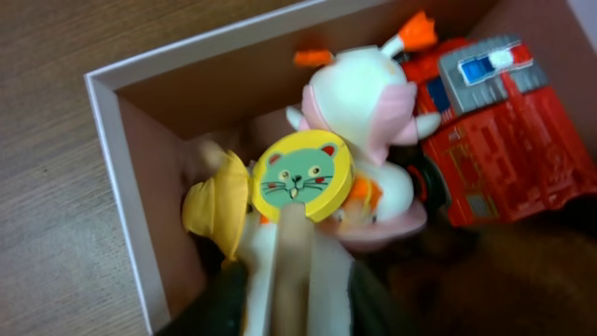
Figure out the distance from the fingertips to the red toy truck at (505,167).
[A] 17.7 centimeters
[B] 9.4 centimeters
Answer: B
